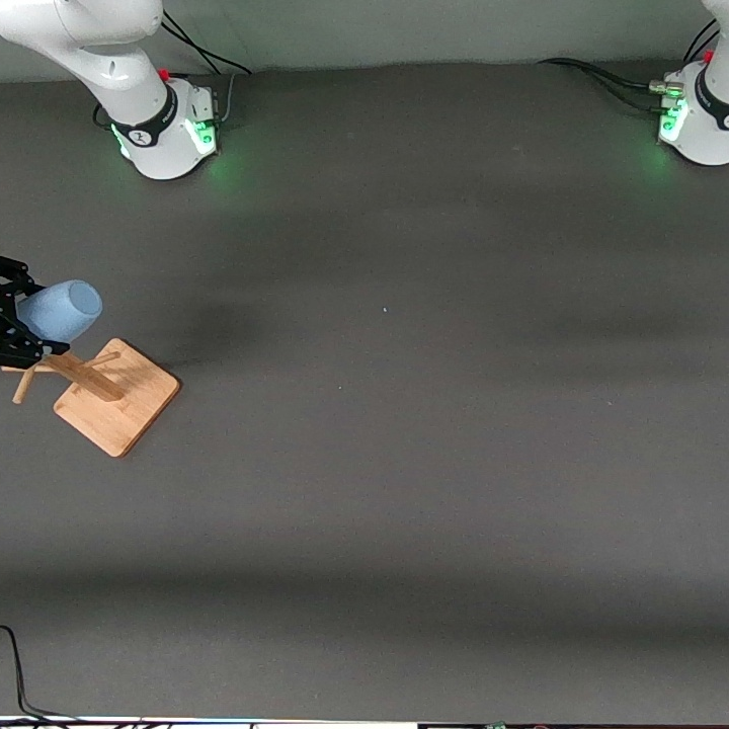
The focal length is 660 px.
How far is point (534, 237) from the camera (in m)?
1.189
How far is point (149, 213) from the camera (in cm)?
124.1
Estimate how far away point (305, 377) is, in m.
1.115
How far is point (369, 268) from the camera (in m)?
1.181
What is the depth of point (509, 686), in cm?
93.7
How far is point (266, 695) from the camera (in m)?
0.947
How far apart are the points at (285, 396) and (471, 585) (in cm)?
42.7
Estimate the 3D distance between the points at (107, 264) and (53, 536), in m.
0.483
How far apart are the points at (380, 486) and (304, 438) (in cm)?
14.8
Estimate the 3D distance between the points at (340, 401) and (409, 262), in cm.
28.2
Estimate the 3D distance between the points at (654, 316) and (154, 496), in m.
0.873
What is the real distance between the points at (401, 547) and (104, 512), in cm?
47.2
